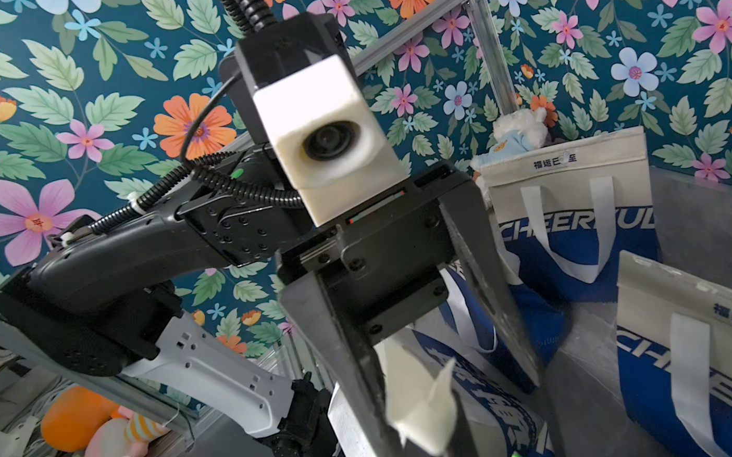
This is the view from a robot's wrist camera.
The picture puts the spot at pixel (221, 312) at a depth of 0.837 m.
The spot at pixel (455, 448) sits 0.075 m from the camera.
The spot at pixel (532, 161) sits 0.408 m from the camera.
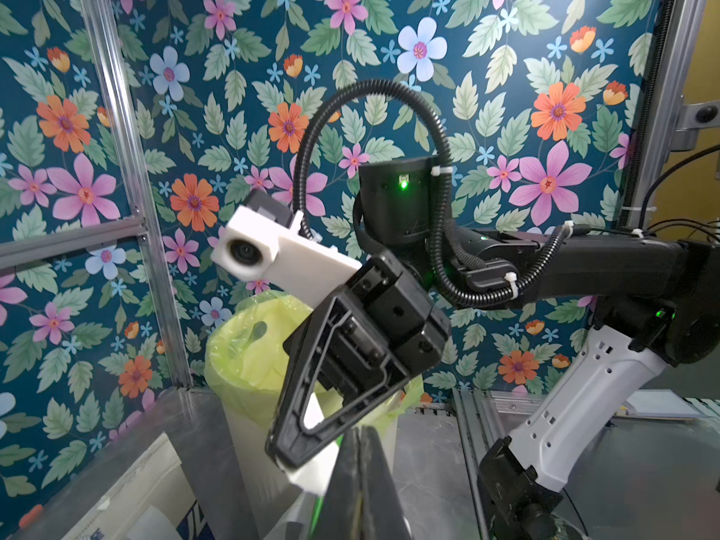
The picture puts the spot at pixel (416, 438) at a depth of 0.630 m.
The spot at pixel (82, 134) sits 0.586 m from the camera.
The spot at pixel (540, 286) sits 0.272 m from the camera.
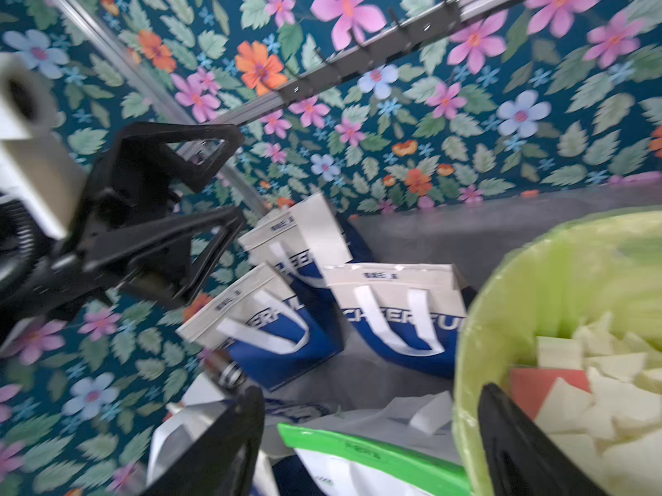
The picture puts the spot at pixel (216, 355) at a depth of 0.808 m.
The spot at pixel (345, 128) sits 0.669 m from the camera.
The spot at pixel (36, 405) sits 0.668 m from the camera.
